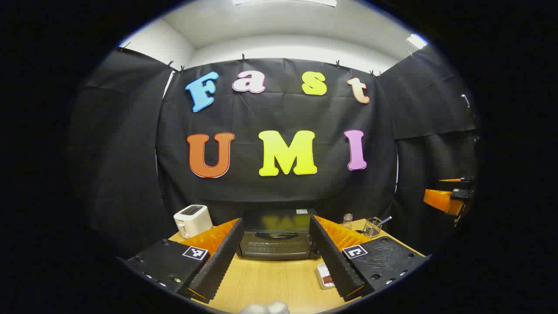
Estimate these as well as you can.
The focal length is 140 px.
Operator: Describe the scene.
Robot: A fisheye view shows a gripper's two dark and orange fingers reaching over a light wooden surface, with a black boxy appliance between them and a white appliance to the left. Behind, black curtains carry large colourful letters in two rows. Another orange and black device is visible at the right edge.
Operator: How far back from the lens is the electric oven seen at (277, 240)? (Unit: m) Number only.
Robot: 0.386
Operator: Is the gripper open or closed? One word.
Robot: Open
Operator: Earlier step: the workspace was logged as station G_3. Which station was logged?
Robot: Station G_3
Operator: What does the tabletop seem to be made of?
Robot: It seems to be made of light-coloured wood.
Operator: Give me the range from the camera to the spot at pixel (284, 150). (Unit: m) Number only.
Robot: 0.787
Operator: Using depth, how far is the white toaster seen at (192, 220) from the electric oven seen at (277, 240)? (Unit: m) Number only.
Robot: 0.388
